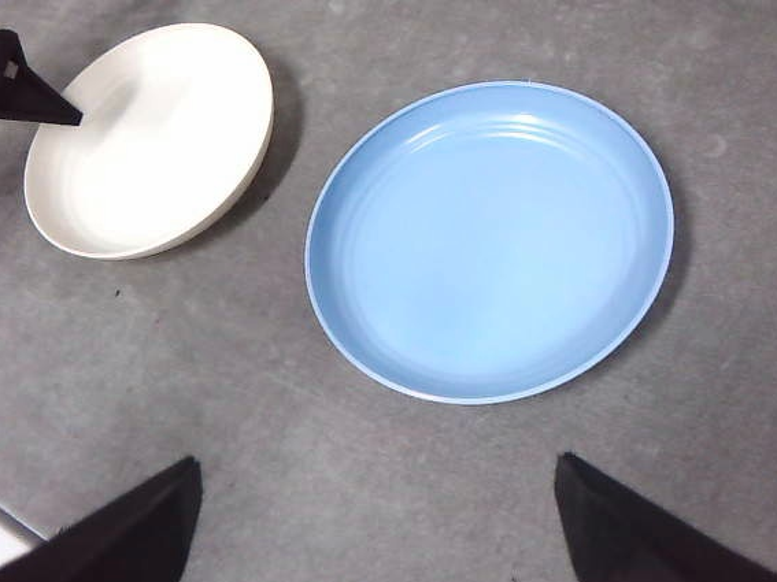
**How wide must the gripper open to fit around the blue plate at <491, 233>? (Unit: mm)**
198 mm

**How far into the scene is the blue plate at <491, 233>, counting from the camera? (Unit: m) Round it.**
0.36 m

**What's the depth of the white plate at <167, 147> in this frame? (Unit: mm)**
451 mm

